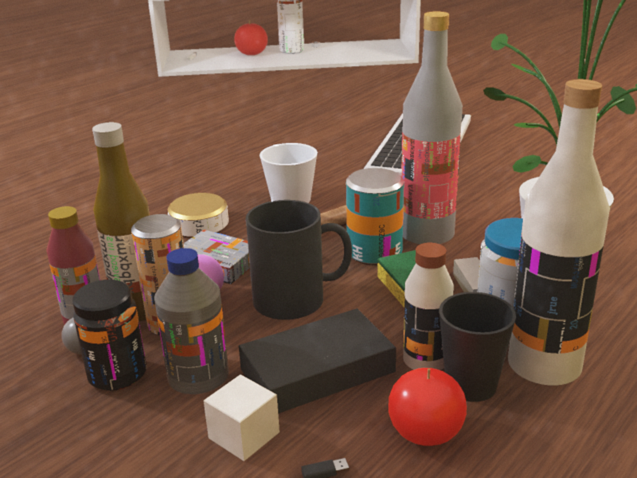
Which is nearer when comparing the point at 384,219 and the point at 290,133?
the point at 384,219

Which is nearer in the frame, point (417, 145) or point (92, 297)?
point (92, 297)

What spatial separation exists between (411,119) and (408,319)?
301 mm

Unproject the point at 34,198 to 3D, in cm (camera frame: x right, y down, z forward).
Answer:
(-45.4, -6.4, 119.7)

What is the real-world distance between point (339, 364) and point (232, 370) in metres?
0.125

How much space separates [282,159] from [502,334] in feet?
1.858

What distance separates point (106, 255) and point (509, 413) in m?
0.467

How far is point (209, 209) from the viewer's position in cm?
106.2

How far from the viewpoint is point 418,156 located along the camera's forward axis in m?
0.968

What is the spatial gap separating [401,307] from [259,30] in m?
1.165

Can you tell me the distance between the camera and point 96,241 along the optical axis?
1062 millimetres

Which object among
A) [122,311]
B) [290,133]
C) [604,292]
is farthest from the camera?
[290,133]

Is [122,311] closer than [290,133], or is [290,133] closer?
[122,311]

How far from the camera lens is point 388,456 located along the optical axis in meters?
0.680

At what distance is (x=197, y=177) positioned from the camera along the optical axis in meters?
1.253

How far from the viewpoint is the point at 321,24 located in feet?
7.304

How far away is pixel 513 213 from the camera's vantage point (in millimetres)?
1098

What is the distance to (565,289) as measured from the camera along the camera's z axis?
70.5 centimetres

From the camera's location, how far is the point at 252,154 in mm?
1336

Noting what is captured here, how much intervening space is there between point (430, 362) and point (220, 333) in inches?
8.62

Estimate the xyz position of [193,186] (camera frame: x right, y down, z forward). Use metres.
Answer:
(-0.204, -0.085, 1.219)

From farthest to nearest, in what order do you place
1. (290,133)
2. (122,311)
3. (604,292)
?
(290,133) > (604,292) > (122,311)

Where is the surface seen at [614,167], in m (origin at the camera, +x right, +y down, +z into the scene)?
(0.488, -0.118, 1.234)
